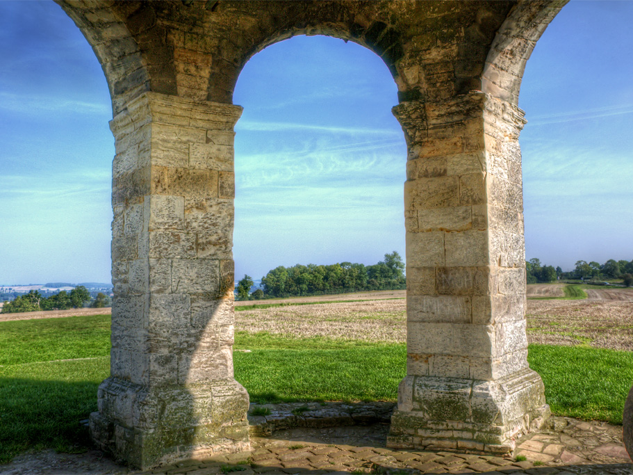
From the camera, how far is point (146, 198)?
487cm

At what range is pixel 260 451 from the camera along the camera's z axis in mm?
4965

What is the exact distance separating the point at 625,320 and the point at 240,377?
15749 mm

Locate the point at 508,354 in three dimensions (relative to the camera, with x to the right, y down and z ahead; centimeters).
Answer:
(201, 122, 524)

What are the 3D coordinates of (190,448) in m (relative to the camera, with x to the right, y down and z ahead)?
(-1.18, 1.97, 4.70)

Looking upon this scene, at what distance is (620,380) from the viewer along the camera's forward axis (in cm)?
752

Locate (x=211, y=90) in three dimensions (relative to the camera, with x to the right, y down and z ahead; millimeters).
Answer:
(-1088, -1519, 5204)

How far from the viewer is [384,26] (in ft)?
18.8

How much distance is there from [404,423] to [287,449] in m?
1.21

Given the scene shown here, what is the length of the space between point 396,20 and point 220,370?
4.24 metres

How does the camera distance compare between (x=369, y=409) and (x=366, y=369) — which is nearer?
(x=369, y=409)

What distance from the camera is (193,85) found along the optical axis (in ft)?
16.8

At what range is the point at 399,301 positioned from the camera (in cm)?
3134

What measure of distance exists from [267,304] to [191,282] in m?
25.1

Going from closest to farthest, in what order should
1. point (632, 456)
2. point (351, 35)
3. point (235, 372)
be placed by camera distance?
point (632, 456) → point (351, 35) → point (235, 372)

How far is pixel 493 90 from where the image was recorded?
543 cm

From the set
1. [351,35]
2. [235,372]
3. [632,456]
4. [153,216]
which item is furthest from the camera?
[235,372]

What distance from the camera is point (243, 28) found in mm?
5368

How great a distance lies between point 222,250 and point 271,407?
2.33 metres

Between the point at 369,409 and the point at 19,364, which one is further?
the point at 19,364

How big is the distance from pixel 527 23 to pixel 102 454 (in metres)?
6.23

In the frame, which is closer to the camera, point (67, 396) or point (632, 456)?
point (632, 456)

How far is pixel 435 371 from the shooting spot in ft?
17.0
